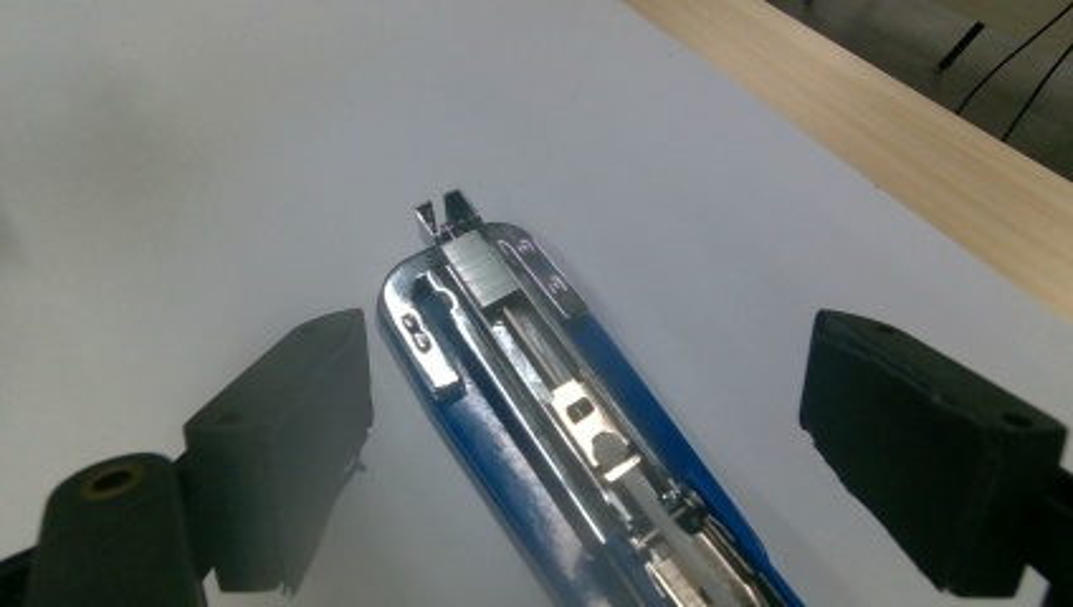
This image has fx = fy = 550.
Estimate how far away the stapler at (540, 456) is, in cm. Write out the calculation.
True span ~ 5.5 cm
Opposite edges: (483, 499), (642, 381)
Span in the image = sqrt((642 - 483)**2 + (499 - 381)**2) = 198 px
Distance from the camera = focal length * true span / span in the image = 550 * 5.5 / 198 = 15.3 cm
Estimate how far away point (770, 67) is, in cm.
29.4
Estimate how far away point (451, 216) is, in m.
0.16
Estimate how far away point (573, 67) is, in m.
0.26
